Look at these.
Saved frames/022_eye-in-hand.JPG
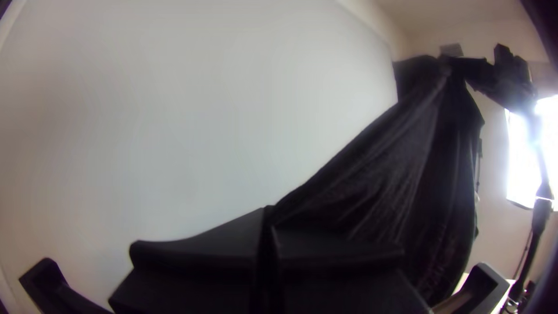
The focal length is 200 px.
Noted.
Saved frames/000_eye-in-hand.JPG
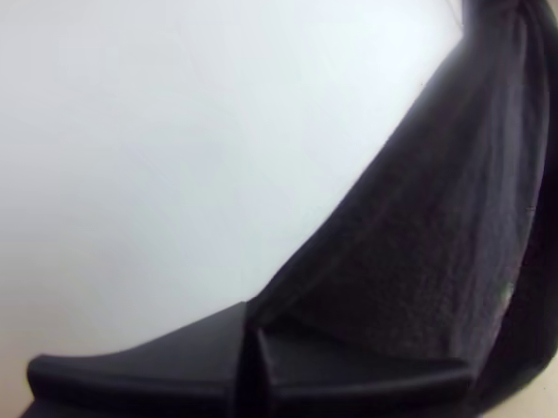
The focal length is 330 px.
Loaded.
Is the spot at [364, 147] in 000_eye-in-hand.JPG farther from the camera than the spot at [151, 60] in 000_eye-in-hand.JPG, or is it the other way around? spot at [364, 147] in 000_eye-in-hand.JPG
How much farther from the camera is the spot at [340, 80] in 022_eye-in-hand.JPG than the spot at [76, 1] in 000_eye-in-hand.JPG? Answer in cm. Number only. 27.5
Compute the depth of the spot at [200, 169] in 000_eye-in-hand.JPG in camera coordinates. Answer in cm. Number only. 47.8
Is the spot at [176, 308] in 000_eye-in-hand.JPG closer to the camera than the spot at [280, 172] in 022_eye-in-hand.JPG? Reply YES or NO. YES
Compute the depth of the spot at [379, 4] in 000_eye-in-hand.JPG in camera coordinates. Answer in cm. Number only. 65.5
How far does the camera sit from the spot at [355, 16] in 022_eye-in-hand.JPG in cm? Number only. 73.1
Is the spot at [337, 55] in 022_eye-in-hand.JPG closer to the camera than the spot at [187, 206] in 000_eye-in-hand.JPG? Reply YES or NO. NO
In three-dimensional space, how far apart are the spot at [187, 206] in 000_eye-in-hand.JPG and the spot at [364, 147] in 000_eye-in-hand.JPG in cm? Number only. 35.6
